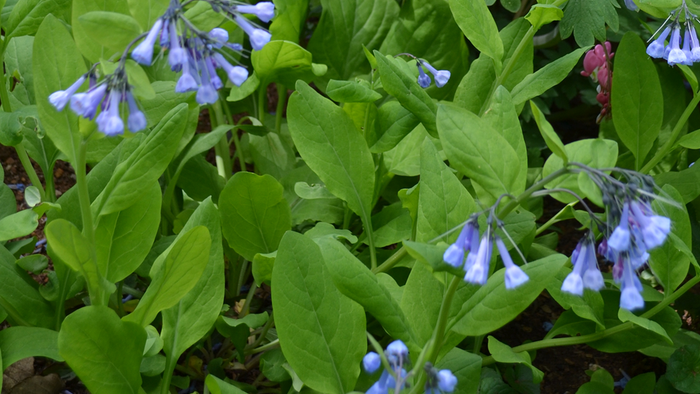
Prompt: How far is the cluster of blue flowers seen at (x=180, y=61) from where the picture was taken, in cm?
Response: 50.6 cm

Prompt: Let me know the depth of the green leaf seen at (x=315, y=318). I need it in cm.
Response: 59.7 cm

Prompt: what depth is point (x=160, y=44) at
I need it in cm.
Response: 51.6 cm

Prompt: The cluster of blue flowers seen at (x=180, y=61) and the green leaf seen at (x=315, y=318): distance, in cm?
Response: 16.2 cm

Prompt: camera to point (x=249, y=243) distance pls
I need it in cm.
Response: 69.3 cm

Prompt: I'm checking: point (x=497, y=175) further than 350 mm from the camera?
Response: Yep

